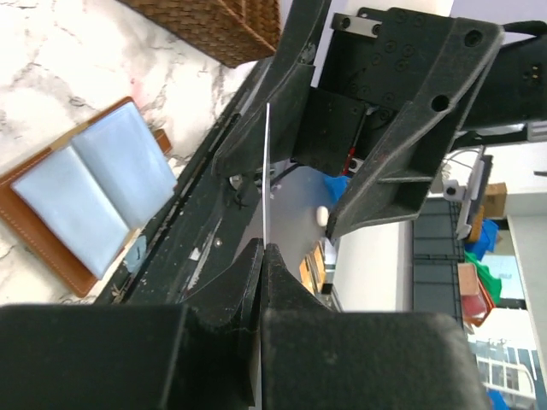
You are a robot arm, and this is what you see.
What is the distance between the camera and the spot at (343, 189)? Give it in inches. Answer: About 34.6 in from the camera.
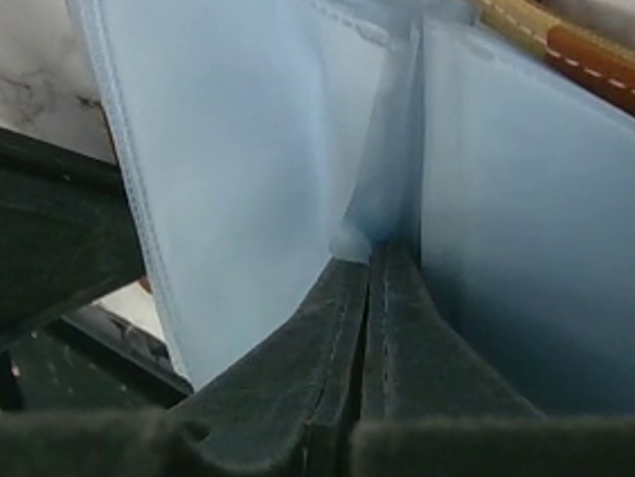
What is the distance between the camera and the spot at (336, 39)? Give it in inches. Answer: About 4.9 in from the camera.
